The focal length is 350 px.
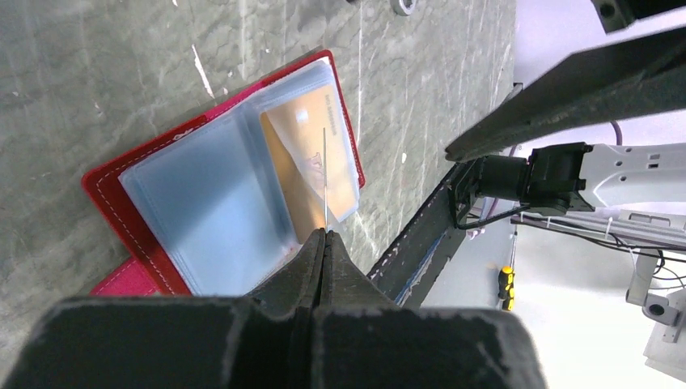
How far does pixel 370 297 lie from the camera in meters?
0.080

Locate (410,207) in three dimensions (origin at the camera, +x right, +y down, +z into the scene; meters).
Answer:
(0.073, 0.012, 0.372)

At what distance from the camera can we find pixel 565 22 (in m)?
0.592

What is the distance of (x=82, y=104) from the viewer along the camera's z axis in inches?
5.11

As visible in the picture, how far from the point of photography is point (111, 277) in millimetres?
146

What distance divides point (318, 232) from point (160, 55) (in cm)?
10.2

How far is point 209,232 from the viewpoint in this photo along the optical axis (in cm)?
17.0

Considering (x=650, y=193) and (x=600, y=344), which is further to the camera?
(x=600, y=344)

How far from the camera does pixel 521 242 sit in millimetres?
1053

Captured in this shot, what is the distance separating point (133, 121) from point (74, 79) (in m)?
0.024

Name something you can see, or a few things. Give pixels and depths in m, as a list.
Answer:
- tan-orange card (311, 154): 0.206 m

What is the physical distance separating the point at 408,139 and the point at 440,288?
0.241 metres

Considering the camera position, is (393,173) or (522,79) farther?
(522,79)

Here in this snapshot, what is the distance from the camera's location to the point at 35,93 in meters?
0.119

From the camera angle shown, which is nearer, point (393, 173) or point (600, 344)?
point (393, 173)

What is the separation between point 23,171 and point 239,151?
8.1cm

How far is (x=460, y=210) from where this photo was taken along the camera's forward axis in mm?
469

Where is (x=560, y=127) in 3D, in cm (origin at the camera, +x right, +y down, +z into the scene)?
(7.4, -2.3, 11.7)
